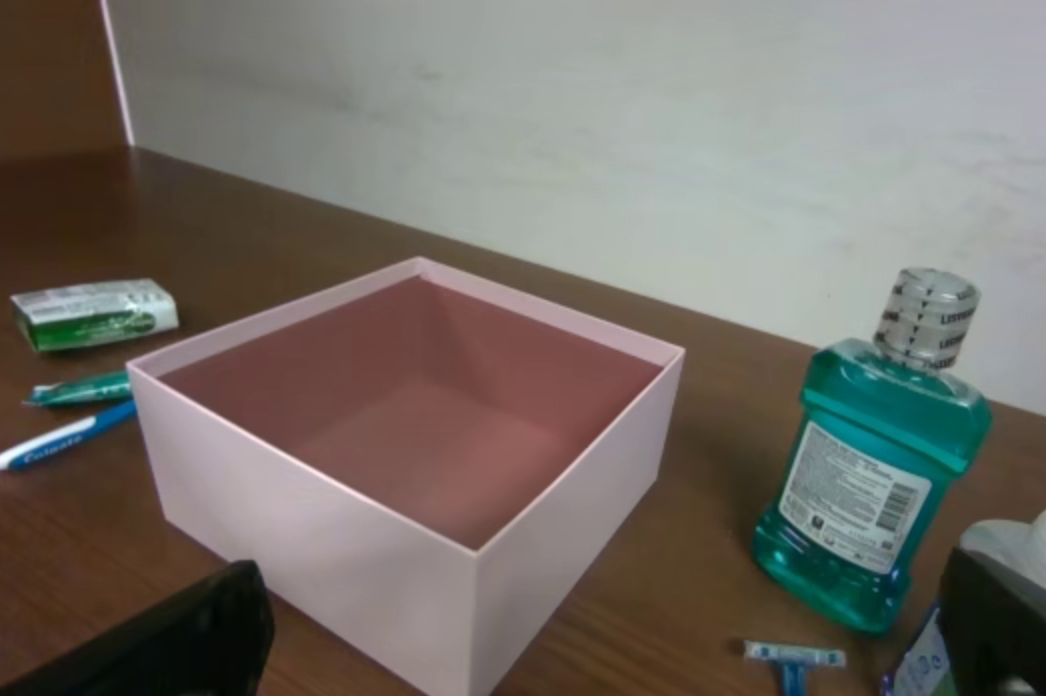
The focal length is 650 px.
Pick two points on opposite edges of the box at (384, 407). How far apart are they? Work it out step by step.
Real size ≈ 21.4 cm
Opposite edges: (250, 317), (598, 551)
Size in the image = sqrt((598 - 250)^2 + (551 - 317)^2) = 419 px
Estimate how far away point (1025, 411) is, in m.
0.549
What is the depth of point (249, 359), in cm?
33.6
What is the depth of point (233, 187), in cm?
82.2
